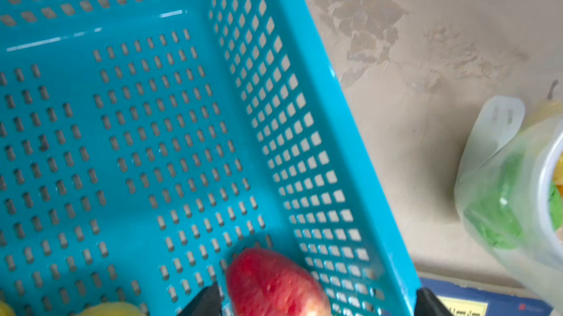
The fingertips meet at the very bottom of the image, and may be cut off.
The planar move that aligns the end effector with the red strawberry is 2 cm to the left and 7 cm down.
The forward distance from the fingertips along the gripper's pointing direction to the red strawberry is 5 cm.
